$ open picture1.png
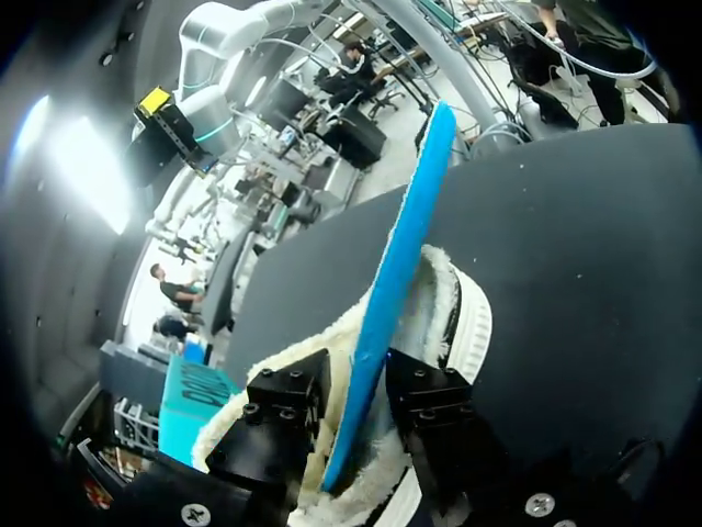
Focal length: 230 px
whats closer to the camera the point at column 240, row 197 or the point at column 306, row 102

The point at column 306, row 102

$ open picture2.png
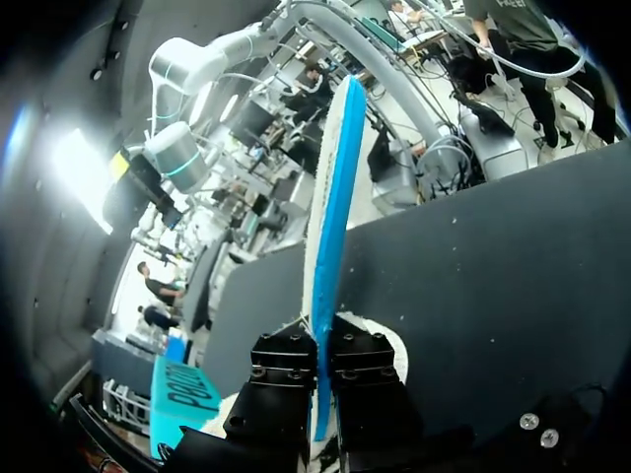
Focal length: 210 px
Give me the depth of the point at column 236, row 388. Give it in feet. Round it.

1 ft

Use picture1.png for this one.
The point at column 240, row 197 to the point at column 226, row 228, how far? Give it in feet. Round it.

3 ft

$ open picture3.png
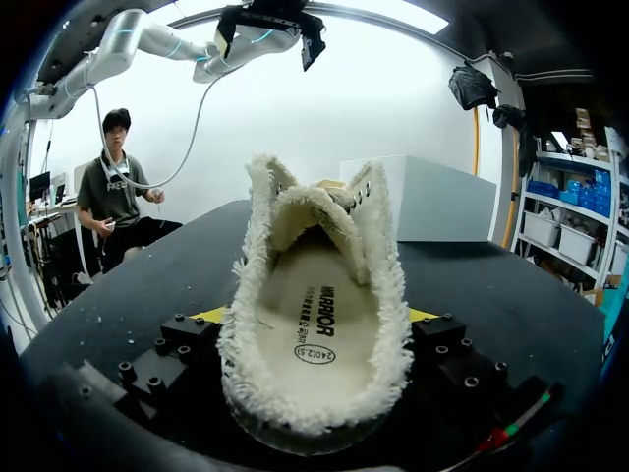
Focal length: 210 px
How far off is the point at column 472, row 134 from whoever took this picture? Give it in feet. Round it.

4 ft

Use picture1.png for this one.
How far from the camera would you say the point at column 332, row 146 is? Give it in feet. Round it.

6 ft

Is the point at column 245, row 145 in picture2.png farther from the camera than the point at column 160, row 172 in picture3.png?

Yes

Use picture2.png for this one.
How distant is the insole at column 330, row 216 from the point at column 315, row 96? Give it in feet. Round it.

10 ft

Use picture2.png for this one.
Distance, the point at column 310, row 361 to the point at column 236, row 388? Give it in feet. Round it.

1 ft

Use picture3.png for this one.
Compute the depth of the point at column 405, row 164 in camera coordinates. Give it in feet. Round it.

1 ft

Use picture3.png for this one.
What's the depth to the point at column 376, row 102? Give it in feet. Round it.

4 ft

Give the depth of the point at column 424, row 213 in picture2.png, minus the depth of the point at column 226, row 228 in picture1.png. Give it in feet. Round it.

-12 ft

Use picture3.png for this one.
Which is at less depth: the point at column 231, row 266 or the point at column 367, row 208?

The point at column 367, row 208

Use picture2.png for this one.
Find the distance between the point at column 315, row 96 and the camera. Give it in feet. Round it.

7 ft

